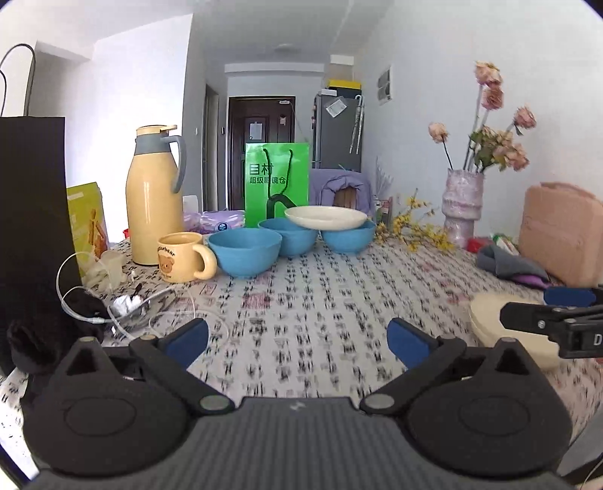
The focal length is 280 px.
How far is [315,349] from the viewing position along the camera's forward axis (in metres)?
0.330

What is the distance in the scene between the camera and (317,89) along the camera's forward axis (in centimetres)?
431.6

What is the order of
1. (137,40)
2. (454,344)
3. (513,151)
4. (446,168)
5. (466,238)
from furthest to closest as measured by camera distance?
(137,40)
(446,168)
(466,238)
(513,151)
(454,344)

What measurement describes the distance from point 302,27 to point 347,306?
345.4 cm

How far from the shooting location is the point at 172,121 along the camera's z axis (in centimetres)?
244.4

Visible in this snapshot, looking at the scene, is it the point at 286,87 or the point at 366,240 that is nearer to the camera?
the point at 366,240

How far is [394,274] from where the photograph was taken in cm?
55.9

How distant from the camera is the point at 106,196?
2.615 meters

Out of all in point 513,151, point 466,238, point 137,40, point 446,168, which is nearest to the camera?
point 513,151

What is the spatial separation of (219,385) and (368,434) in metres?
0.256

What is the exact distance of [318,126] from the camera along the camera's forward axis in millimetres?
3014

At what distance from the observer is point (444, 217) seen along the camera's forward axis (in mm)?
1451

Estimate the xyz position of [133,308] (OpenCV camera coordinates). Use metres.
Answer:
(-0.235, 0.081, 0.349)

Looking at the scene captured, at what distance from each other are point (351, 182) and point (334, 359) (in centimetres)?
116.4

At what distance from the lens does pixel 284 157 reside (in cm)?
70.0

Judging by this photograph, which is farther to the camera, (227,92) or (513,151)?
(227,92)

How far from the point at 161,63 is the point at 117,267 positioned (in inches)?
112.48

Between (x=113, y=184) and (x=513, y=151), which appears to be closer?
(x=513, y=151)

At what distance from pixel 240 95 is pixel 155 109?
92.88 inches

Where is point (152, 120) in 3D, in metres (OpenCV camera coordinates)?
(-1.506, -1.356, 2.415)

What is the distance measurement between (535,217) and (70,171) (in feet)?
13.122

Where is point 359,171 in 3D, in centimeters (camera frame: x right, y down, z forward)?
(72.3, -93.5, 317.3)

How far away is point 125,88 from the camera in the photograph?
7.394 feet
